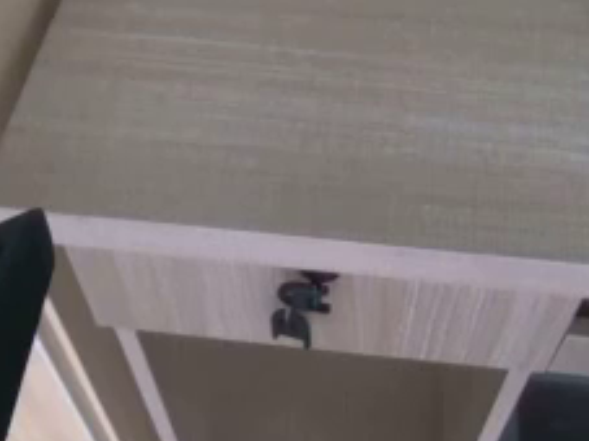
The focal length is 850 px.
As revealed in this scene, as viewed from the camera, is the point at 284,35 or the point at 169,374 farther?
the point at 169,374

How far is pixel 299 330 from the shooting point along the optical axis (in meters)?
0.475

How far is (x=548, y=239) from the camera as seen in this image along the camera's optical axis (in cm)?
41.6

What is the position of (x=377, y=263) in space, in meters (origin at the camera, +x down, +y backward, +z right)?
(0.022, -0.424, 0.040)

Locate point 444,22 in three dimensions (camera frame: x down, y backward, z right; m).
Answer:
(-0.114, -0.510, 0.086)

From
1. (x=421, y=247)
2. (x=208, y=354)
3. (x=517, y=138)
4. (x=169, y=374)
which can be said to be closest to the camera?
(x=421, y=247)

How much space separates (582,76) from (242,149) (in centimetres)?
19.3

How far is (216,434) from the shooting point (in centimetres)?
96.1

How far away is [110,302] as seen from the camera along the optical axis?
521mm

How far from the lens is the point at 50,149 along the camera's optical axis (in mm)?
450

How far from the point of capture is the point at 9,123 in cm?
46.2

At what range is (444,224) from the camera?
0.422 m

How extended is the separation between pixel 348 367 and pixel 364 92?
59.2 centimetres

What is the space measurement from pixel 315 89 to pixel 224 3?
0.285ft

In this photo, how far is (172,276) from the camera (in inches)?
18.93

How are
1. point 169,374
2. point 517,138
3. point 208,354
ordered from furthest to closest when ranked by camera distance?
point 208,354 → point 169,374 → point 517,138

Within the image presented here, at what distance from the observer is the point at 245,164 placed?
444mm

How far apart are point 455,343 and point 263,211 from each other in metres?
0.163

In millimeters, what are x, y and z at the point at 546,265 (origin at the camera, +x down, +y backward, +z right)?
(22, -411, 118)

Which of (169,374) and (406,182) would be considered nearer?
(406,182)

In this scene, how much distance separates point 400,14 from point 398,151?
0.107 m

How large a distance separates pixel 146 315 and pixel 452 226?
0.671 ft

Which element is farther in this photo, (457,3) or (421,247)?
(457,3)
